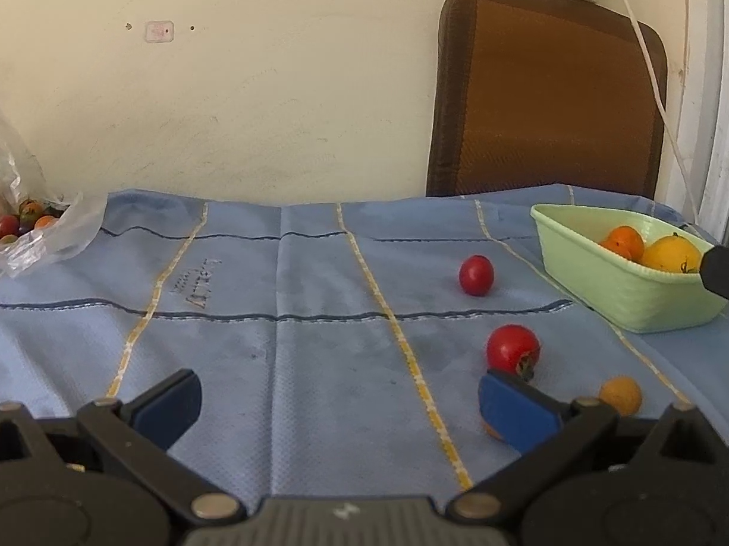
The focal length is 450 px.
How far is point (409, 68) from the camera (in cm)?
47.3
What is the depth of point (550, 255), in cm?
35.0
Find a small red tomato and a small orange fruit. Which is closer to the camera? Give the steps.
Small red tomato: pixel (476, 274), depth ≈ 31.3 cm
Small orange fruit: pixel (621, 395), depth ≈ 18.8 cm
Comparison: 18.8 < 31.3
Closer: small orange fruit
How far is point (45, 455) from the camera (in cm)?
6.3
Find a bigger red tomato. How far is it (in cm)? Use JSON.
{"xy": [511, 349], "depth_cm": 21.8}
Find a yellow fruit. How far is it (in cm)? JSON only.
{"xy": [671, 252], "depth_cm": 28.8}
